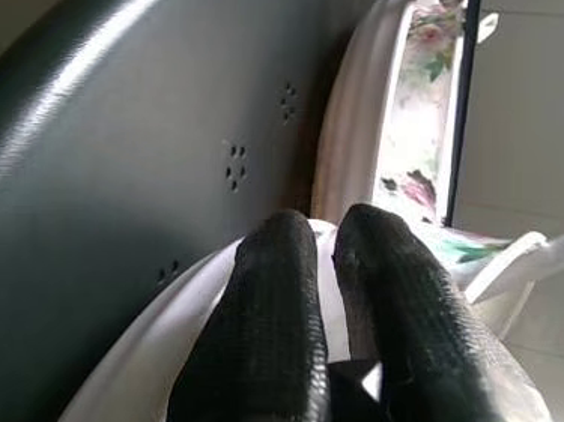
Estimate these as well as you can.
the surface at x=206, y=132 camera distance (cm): 19.6
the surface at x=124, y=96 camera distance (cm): 15.3
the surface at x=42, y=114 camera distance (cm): 13.2
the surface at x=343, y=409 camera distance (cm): 6.5
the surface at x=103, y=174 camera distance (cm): 15.0
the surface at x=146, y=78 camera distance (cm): 16.0
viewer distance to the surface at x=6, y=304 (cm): 12.9
